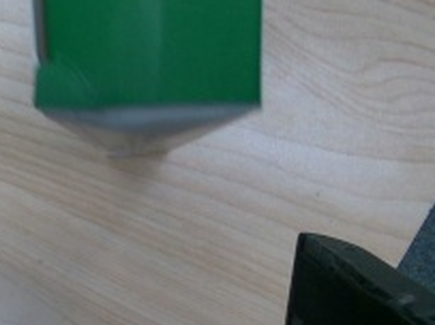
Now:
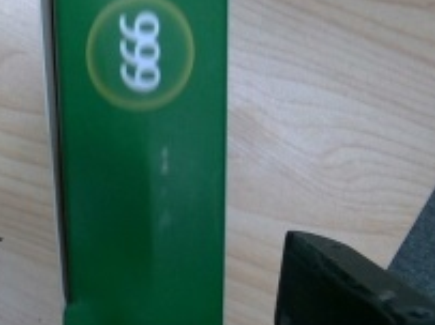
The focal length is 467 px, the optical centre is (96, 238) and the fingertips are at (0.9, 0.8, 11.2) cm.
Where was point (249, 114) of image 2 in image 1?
[275, 25]
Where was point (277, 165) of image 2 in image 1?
[308, 83]
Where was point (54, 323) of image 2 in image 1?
[57, 265]
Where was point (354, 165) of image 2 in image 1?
[398, 82]
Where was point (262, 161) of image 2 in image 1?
[290, 78]
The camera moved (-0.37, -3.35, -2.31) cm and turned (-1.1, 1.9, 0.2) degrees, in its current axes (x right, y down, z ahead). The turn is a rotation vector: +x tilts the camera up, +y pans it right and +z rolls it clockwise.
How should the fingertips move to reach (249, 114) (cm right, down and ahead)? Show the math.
Same point in image 1: (275, 25)
Lens distortion: small
With the camera's turn undone = (275, 25) rotated by (1.1, -1.9, -0.2) degrees = (258, 16)
Disparity in y = 16 - 114 = -98 px
Pixels from centre = 16 - 238 = -222 px
Depth = (focal length × move down - pixels from centre × move ahead) / disparity = (467 × (-3.35) - (-222) × (-2.31)) / (-98) = (-1564.45 - 512.82) / (-98) = -2077.27 / (-98) = 21.2 cm
Right of the camera = (x - centre x) × depth / focal length = (249 - 96) × 21.2 / 467 = 6.9 cm
Down from the camera = (y - centre y) × depth / focal length = (114 - 238) × 21.2 / 467 = -5.6 cm
From the fingertips = (right, down, depth) - fingertips = (6.9, -5.6, 21.2) - (0.9, 0.8, 11.2) = (6.0, -6.4, 10.0) cm
Between the fingers? no
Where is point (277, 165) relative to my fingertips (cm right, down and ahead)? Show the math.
Same point in image 1: (308, 83)
Lens distortion: small
With the camera's turn undone = (308, 83) rotated by (1.1, -1.9, -0.2) degrees = (290, 75)
Disparity in y = 75 - 165 = -90 px
Pixels from centre = 75 - 238 = -163 px
Depth = (focal length × move down - pixels from centre × move ahead) / disparity = (467 × (-3.35) - (-163) × (-2.31)) / (-90) = (-1564.45 - 376.53) / (-90) = -1940.98 / (-90) = 21.6 cm
Right of the camera = (x - centre x) × depth / focal length = (277 - 96) × 21.6 / 467 = 8.4 cm
Down from the camera = (y - centre y) × depth / focal length = (165 - 238) × 21.6 / 467 = -3.4 cm
From the fingertips = (right, down, depth) - fingertips = (8.4, -3.4, 21.6) - (0.9, 0.8, 11.2) = (7.5, -4.2, 10.4) cm
Between the fingers? no
